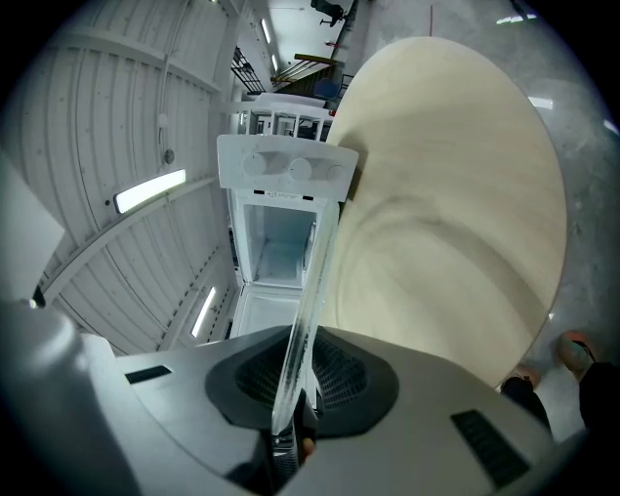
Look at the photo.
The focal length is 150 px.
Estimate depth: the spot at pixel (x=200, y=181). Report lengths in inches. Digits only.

93.1

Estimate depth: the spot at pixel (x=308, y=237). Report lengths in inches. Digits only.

23.0

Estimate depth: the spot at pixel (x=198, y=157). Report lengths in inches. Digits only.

88.7

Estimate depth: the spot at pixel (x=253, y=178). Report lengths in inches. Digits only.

9.6

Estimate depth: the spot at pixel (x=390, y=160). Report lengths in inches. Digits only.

6.7

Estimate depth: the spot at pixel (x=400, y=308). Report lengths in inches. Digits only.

5.1

